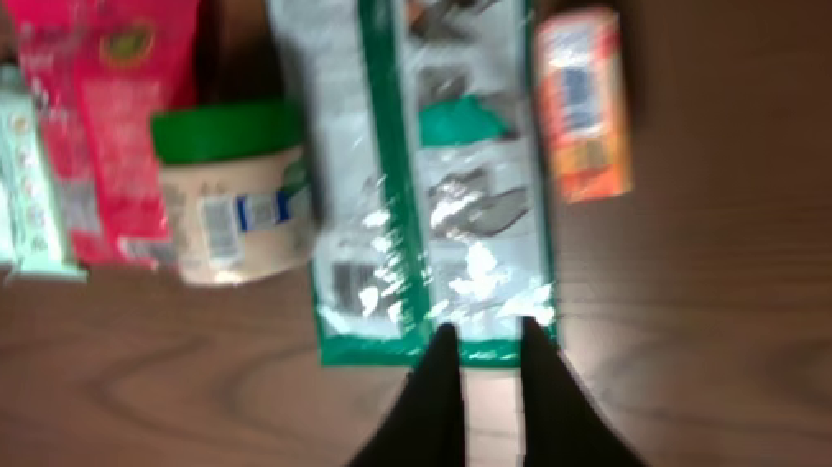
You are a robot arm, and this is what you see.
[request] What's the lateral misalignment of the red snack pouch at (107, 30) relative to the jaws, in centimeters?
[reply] Measured left/right from the fingertips, the red snack pouch at (107, 30) sits 19.3 cm to the left.
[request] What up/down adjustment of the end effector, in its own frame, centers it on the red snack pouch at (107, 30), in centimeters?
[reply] The TCP, moving up or down in the gripper's frame to center on the red snack pouch at (107, 30), needs to go 2.2 cm up.
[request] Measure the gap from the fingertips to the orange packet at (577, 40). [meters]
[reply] Measured from the fingertips, the orange packet at (577, 40) is 0.143 m away.
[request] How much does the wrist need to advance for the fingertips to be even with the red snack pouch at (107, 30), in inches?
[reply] The approach depth from the fingertips to the red snack pouch at (107, 30) is about 8.1 in.
